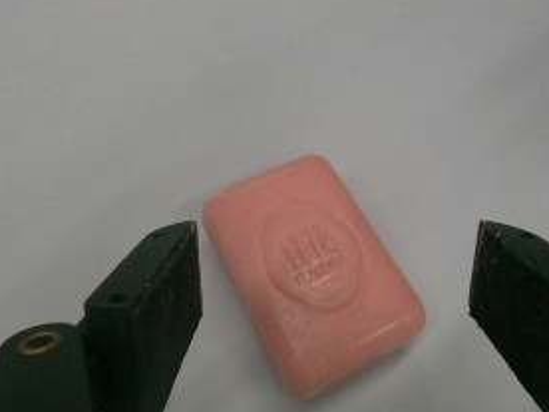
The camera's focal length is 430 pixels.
End to end, the pink soap bar spans about 7.5 cm.
The pink soap bar has a width of 5.0 cm.
From the lens, the pink soap bar is about 13.9 cm away.
